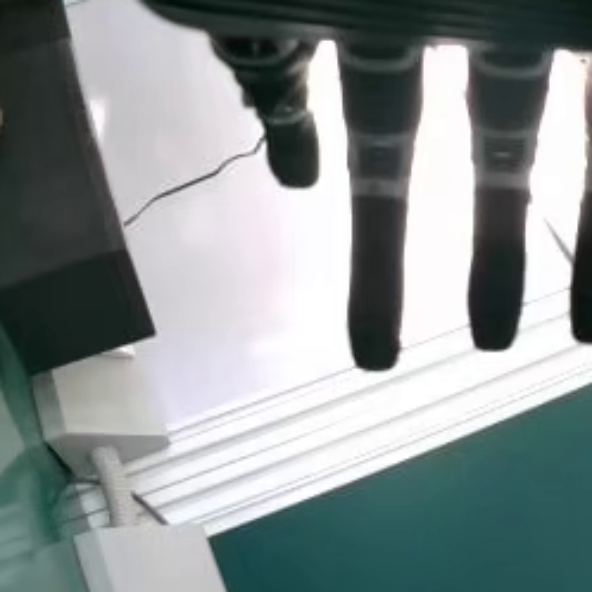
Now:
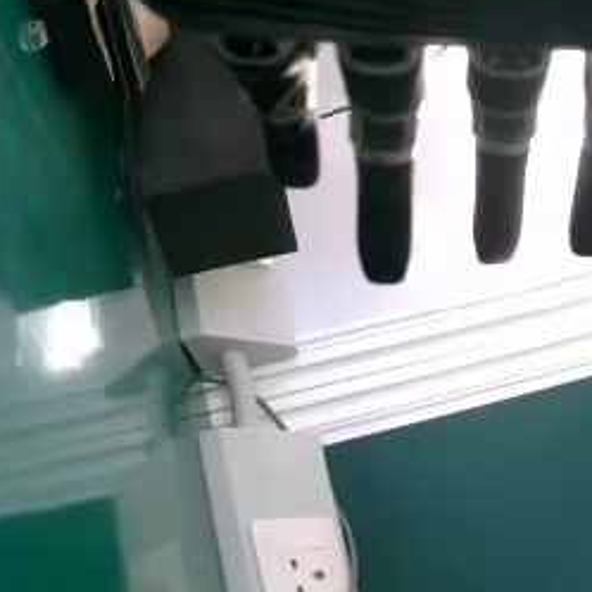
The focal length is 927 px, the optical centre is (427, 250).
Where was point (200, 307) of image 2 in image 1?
[63, 405]
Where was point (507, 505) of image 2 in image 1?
[406, 574]
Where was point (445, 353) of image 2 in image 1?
[323, 425]
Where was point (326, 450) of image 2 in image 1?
[212, 541]
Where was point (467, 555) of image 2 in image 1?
out of view
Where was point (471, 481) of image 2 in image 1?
[366, 554]
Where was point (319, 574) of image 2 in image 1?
out of view
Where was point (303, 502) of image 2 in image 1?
out of view
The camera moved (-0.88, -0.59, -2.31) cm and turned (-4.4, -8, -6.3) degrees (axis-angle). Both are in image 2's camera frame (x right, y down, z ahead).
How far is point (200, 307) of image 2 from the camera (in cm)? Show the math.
In image 1: (63, 405)
Lens distortion: too large to triangulate
Depth by eye: about 74.2 cm
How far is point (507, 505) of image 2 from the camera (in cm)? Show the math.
In image 1: (406, 574)
Lens distortion: too large to triangulate
Depth by eye: about 77.0 cm
